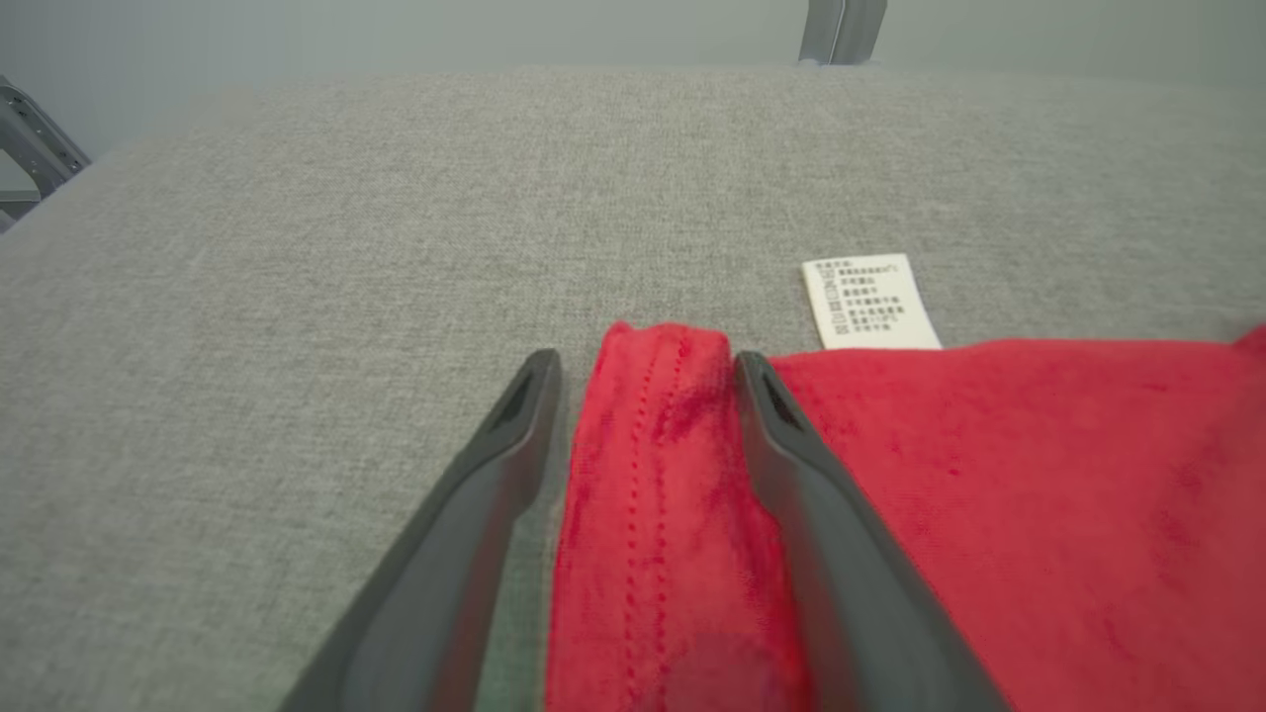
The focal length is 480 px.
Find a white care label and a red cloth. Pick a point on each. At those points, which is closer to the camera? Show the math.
White care label: at (863, 293), depth ≈ 11.8 cm
Red cloth: at (1052, 458), depth ≈ 8.9 cm
Comparison: 8.9 < 11.8
Closer: red cloth
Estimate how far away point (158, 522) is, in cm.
9.3
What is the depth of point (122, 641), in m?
0.080
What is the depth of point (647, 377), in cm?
9.7
